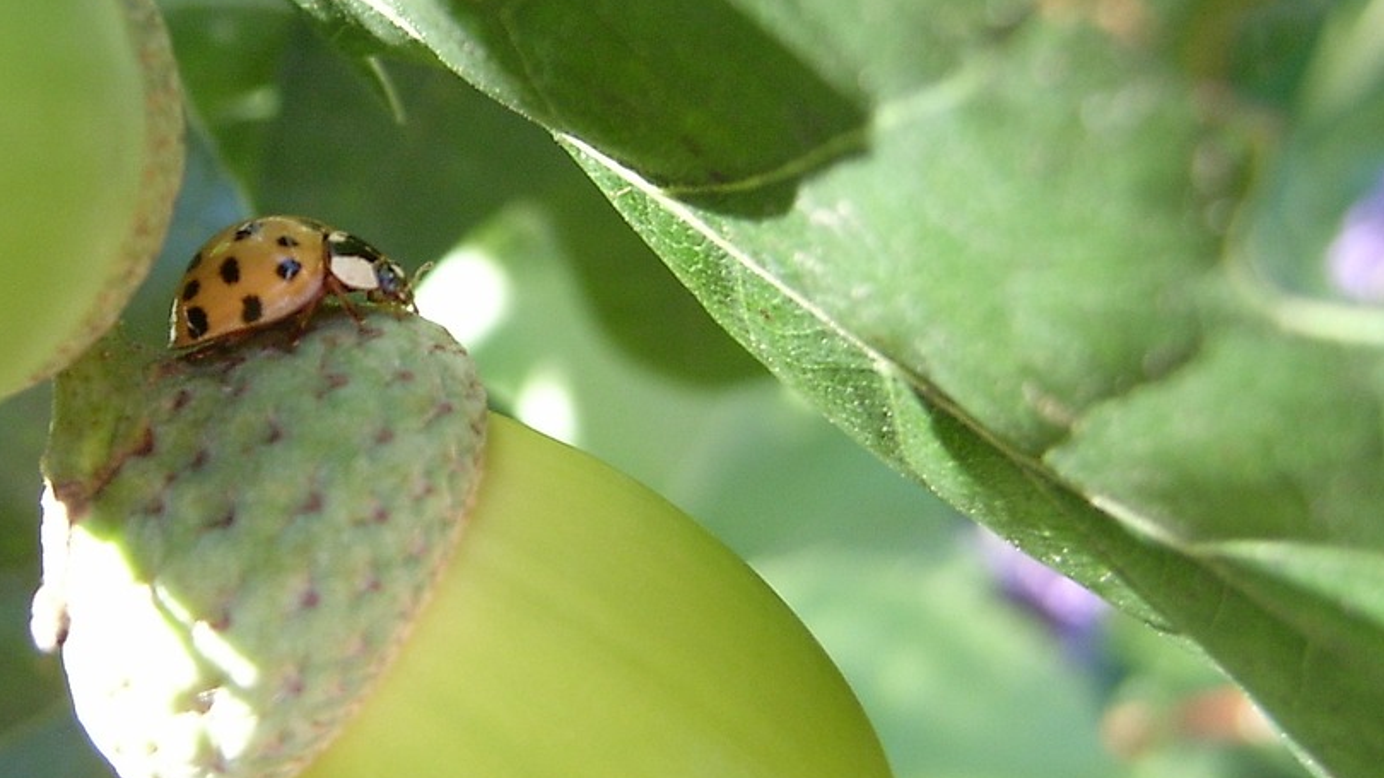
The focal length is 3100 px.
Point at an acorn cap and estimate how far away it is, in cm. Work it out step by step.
Position in the image: (250, 537)
Edges: (105, 756), (398, 310)
Span in the image = √((398 - 105)² + (756 - 310)²) = 534 px
Physical span ≈ 1.6 cm
Depth = focal length · physical span / span in the image = 3100 · 1.6 / 534 = 9.3 cm
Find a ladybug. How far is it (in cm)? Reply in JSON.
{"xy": [277, 279], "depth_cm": 9.3}
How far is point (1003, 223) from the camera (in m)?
0.073
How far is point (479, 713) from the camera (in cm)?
9.0
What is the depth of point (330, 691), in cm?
8.9
